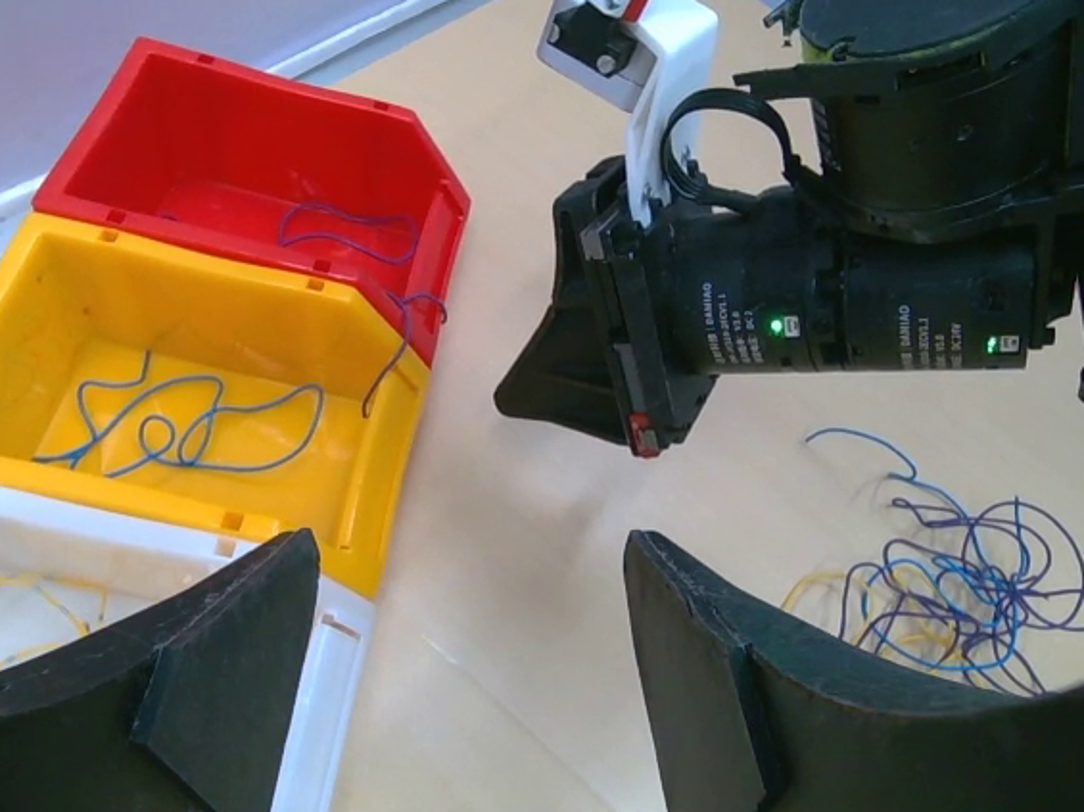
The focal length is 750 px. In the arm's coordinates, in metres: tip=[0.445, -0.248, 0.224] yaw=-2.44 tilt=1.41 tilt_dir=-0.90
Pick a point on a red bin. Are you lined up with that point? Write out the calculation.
Red bin: pixel (200, 152)
Spot straight below the gripper: (399, 728)
Offset right in the picture ≈ -0.131 m
Offset up in the picture ≈ 0.294 m
Picture right, in the arm's axes = (cos(yaw), sin(yaw)) = (cos(-2.44), sin(-2.44)) = (-0.764, -0.645)
Picture up, in the arm's axes = (-sin(yaw), cos(yaw)) = (0.645, -0.764)
Move = offset right * picture right + offset up * picture up = -0.131 * (-0.764, -0.645) + 0.294 * (0.645, -0.764) = (0.290, -0.140) m
Target = tip + move = (0.445, -0.248) + (0.290, -0.140) = (0.735, -0.388) m
Distance to move = sqrt(0.290^2 + (-0.140)^2) = 0.322 m
Lined up (within 0.02 m)? 0.322 >= 0.02, so no
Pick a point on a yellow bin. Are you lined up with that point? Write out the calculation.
Yellow bin: pixel (123, 373)
Spot straight below the gripper: (399, 728)
Offset right in the picture ≈ -0.146 m
Offset up in the picture ≈ 0.160 m
Picture right, in the arm's axes = (cos(yaw), sin(yaw)) = (cos(-2.44), sin(-2.44)) = (-0.764, -0.645)
Picture up, in the arm's axes = (-sin(yaw), cos(yaw)) = (0.645, -0.764)
Move = offset right * picture right + offset up * picture up = -0.146 * (-0.764, -0.645) + 0.160 * (0.645, -0.764) = (0.215, -0.028) m
Target = tip + move = (0.445, -0.248) + (0.215, -0.028) = (0.660, -0.276) m
Distance to move = sqrt(0.215^2 + (-0.028)^2) = 0.217 m
Lined up (within 0.02 m)? 0.217 >= 0.02, so no
